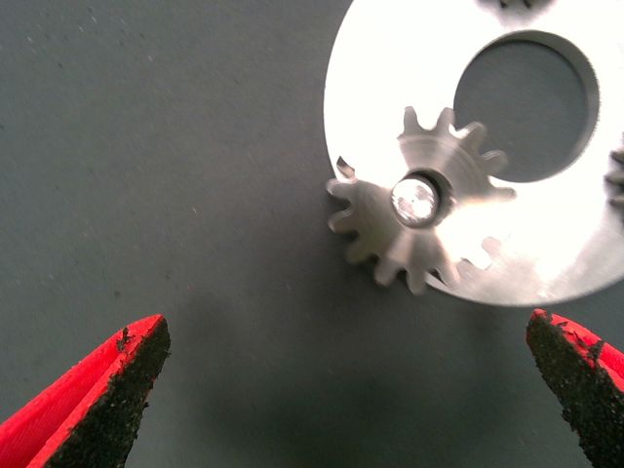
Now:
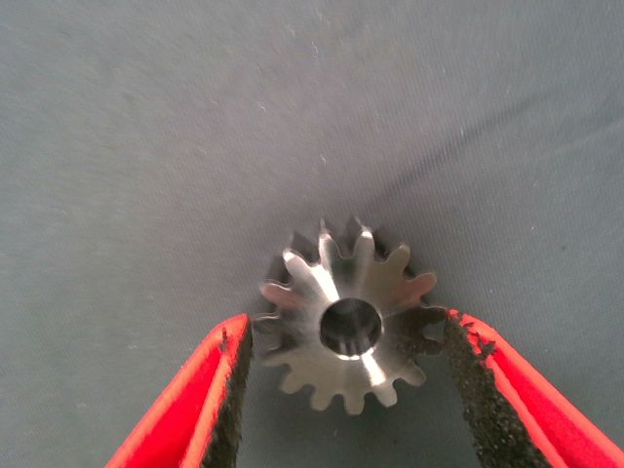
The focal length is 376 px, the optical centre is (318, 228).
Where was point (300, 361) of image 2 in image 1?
moved
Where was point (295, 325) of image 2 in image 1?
moved
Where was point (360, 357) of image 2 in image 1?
moved
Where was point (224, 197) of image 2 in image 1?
out of view
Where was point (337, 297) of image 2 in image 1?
moved
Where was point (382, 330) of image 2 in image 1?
moved
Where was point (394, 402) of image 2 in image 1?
on the gripper
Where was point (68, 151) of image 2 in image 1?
out of view
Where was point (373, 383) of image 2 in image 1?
moved
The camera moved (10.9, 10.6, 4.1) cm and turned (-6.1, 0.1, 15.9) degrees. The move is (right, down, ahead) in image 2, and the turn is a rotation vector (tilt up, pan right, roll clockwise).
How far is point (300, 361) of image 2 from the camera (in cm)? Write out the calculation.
Same point in image 1: it moved, so can't triangulate
Estimated depth ≈ 9.9 cm
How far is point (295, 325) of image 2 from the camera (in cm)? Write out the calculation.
Same point in image 1: it moved, so can't triangulate
Estimated depth ≈ 9.8 cm
